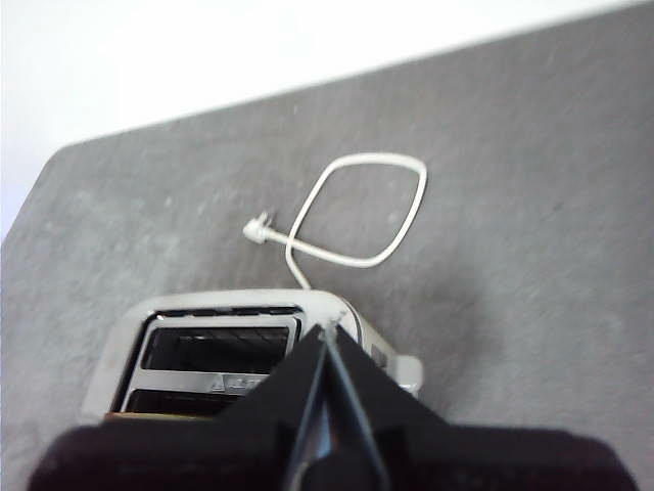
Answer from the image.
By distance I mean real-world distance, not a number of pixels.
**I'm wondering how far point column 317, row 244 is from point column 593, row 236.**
12.8 in.

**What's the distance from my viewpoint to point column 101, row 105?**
36.9 in.

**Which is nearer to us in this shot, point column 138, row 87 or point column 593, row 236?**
Point column 593, row 236.

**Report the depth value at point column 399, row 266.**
21.8 in.

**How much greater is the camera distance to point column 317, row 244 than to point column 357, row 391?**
20.9 in.

